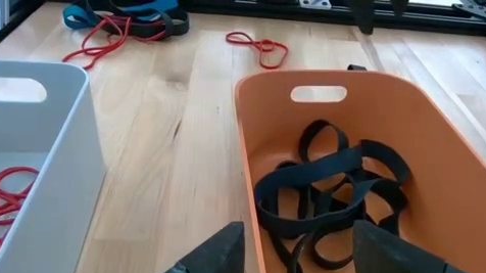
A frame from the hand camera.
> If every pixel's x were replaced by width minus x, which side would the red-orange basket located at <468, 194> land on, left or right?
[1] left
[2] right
1
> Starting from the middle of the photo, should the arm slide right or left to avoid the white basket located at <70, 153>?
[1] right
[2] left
1
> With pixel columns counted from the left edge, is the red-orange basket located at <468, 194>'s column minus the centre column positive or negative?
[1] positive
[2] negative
1
